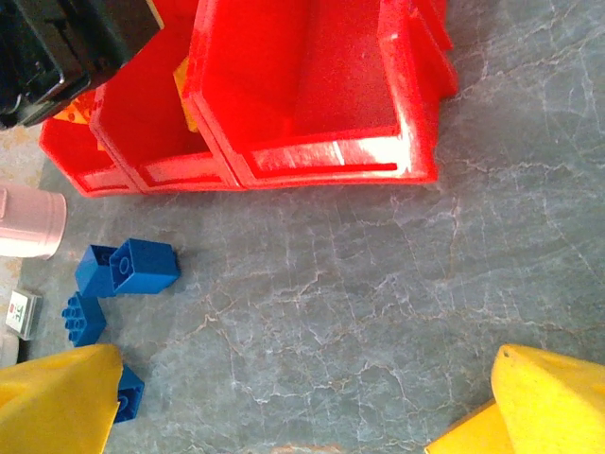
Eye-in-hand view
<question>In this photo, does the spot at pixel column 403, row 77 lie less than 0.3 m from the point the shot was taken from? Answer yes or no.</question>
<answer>yes</answer>
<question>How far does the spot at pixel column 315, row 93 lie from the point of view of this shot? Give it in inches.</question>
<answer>It's about 9.8 in away.</answer>
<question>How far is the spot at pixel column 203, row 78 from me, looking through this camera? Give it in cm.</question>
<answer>It's about 19.5 cm away.</answer>
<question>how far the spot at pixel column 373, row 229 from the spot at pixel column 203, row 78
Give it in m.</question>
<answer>0.123 m or so.</answer>
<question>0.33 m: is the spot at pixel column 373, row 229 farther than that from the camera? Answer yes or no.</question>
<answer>no</answer>
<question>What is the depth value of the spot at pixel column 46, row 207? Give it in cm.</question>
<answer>Roughly 46.0 cm.</answer>
